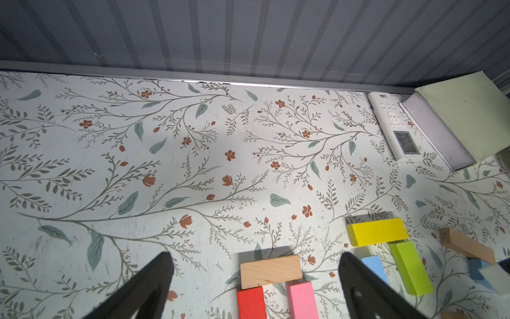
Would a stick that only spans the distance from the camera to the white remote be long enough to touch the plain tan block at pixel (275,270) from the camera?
yes

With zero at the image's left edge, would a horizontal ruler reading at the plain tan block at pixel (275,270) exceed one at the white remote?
no

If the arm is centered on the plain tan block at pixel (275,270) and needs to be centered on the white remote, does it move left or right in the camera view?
right

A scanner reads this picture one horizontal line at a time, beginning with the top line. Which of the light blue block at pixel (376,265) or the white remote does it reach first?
the white remote

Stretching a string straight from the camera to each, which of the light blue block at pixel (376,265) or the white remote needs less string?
the light blue block

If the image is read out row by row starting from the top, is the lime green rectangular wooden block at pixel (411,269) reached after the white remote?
yes

